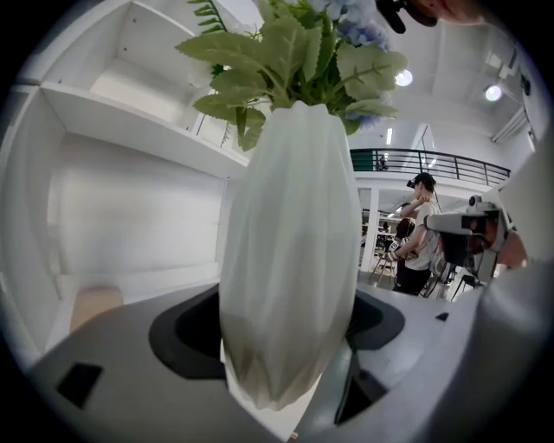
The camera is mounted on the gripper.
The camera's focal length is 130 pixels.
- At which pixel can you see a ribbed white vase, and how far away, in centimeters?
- (x=291, y=260), 7.0 centimeters
